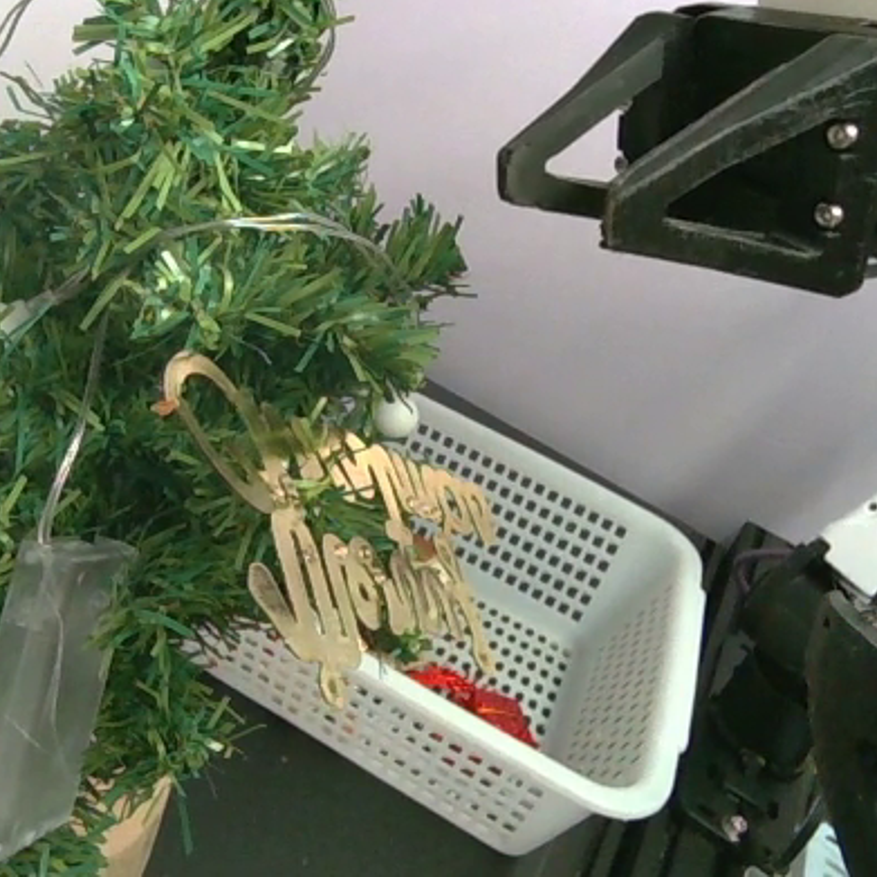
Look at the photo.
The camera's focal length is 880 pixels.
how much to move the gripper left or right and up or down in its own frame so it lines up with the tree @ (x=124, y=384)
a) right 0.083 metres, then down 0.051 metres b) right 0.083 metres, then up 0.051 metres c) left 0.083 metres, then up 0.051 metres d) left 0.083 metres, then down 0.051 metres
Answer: d) left 0.083 metres, then down 0.051 metres
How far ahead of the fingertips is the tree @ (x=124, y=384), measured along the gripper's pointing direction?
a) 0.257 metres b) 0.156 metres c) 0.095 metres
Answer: b) 0.156 metres
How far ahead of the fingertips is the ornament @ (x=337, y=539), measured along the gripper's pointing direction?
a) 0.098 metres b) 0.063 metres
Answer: a) 0.098 metres
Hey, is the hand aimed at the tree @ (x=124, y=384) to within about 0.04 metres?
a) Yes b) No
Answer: b) No
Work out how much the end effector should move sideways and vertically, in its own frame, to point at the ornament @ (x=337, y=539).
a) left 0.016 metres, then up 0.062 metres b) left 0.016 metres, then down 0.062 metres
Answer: b) left 0.016 metres, then down 0.062 metres
